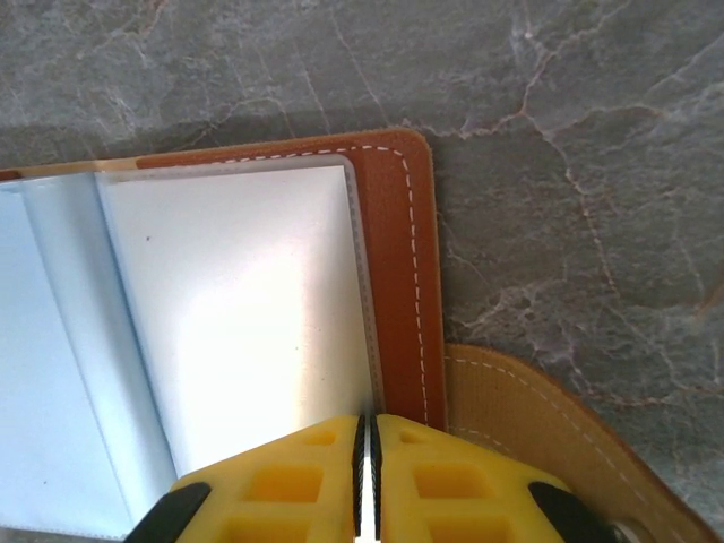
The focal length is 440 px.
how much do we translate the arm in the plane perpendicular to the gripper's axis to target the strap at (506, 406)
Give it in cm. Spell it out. three centimetres right / one centimetre up
